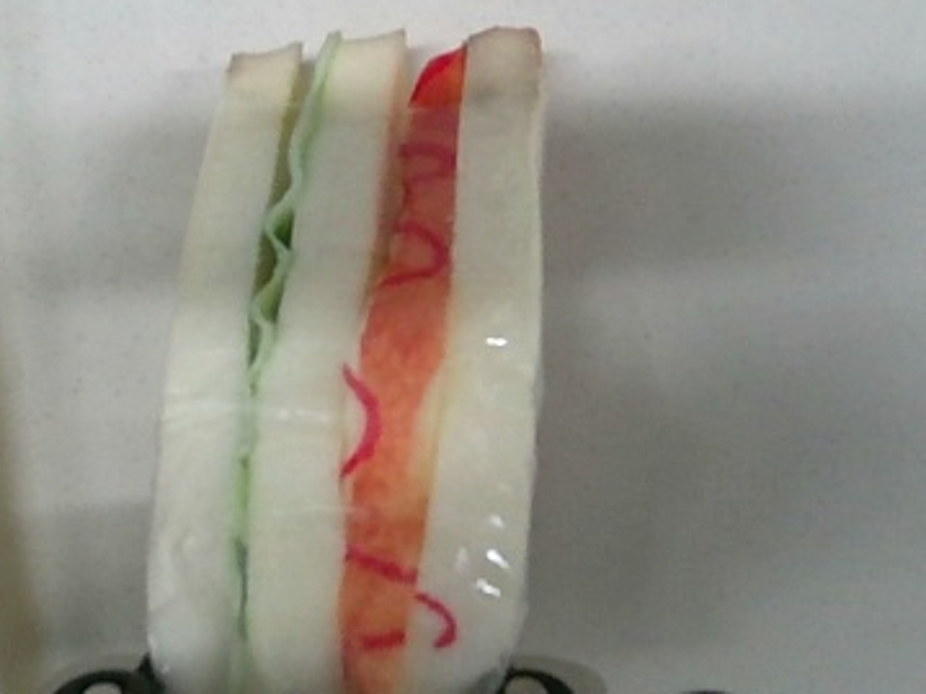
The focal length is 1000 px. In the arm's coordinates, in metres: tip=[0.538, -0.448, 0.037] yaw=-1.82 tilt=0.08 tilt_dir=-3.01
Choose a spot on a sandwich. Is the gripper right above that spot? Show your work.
Sandwich: pixel (357, 432)
Going straight down, the gripper lands at: (350, 609)
Gap right in the image ≈ 0.002 m
Gap up in the image ≈ 0.041 m
Image right, in the arm's axes = (cos(yaw), sin(yaw)) = (cos(-1.82), sin(-1.82)) = (-0.247, -0.969)
Image up, in the arm's axes = (-sin(yaw), cos(yaw)) = (0.969, -0.247)
Move = gap right × image right + gap up × image up = 0.002 × (-0.247, -0.969) + 0.041 × (0.969, -0.247) = (0.039, -0.012) m
New position = tip + move = (0.538, -0.448) + (0.039, -0.012) = (0.577, -0.460) m
Length of the move = √(0.039² + (-0.012)²) = 0.041 m
Lined up (within 0.02 m)? 0.041 ≥ 0.02, so no
